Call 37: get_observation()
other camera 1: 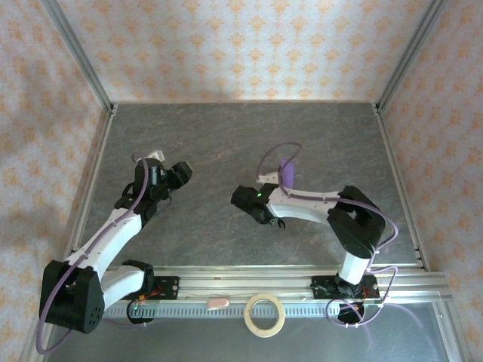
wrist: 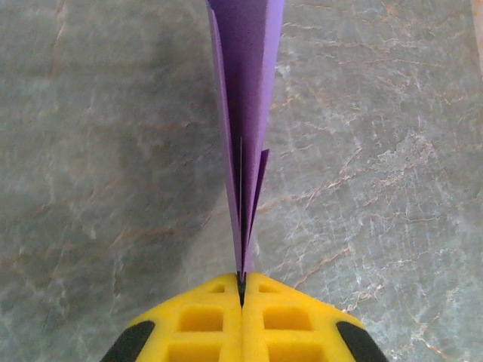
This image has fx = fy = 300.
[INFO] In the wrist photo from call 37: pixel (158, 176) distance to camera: 15 cm.
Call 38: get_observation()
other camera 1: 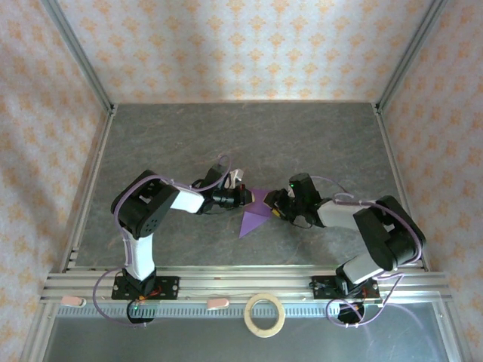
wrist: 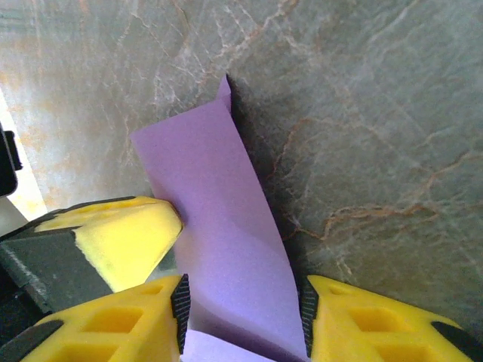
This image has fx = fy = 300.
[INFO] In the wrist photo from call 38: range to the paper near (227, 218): 11 cm.
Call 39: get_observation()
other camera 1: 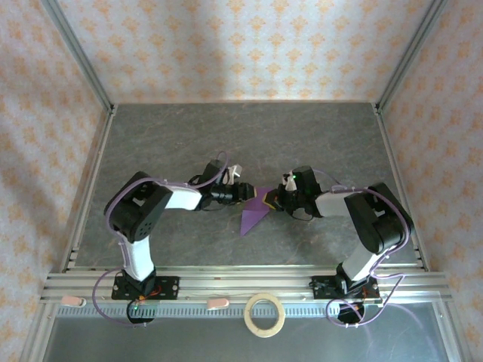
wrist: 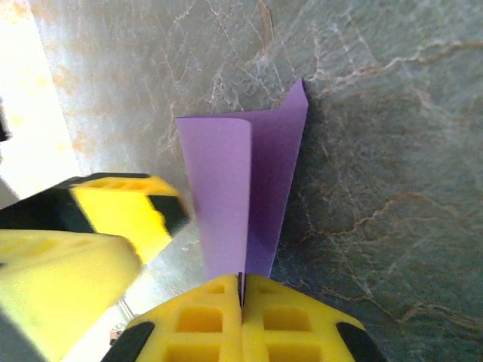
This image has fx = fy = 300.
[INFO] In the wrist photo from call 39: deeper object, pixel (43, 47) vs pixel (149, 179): Pixel (43, 47).
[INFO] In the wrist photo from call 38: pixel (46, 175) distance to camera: 45 cm.
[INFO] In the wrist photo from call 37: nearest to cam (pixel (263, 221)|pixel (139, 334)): Pixel (139, 334).
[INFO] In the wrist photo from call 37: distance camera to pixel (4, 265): 12 cm.
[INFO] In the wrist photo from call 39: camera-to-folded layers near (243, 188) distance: 10 cm.
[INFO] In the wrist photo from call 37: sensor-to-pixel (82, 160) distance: 14 cm.
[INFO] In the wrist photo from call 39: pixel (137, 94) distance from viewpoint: 18 cm.
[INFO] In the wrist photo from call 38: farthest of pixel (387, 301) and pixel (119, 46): Pixel (119, 46).
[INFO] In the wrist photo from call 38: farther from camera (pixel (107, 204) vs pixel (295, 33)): Pixel (107, 204).
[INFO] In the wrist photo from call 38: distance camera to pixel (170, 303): 7 cm.
